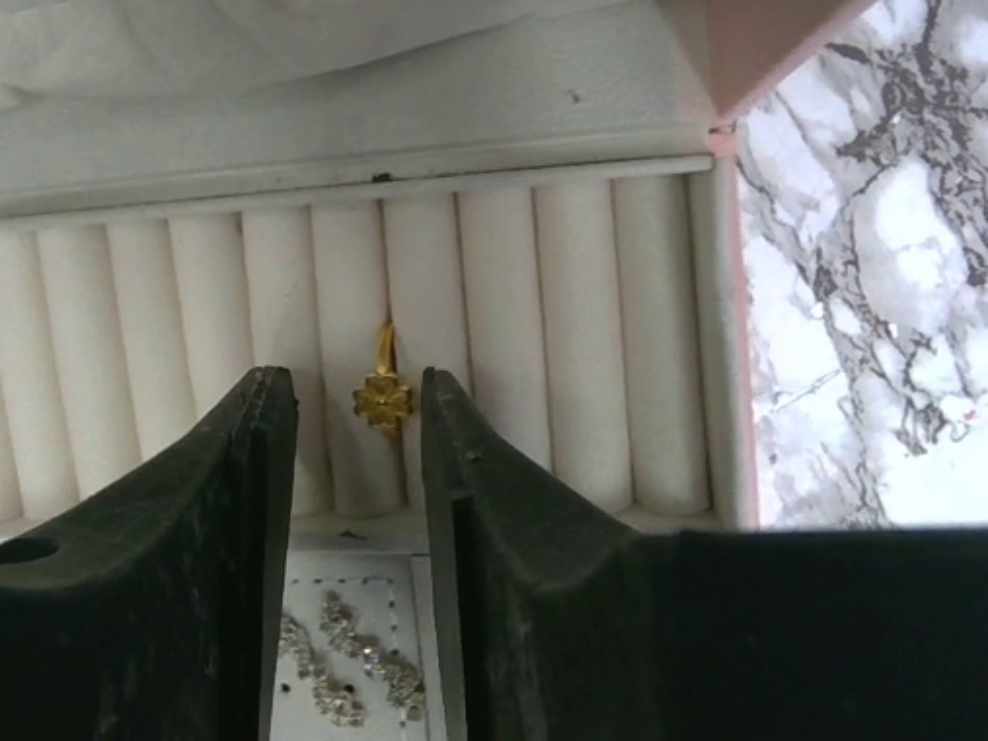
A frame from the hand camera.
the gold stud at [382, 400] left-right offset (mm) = right by 5
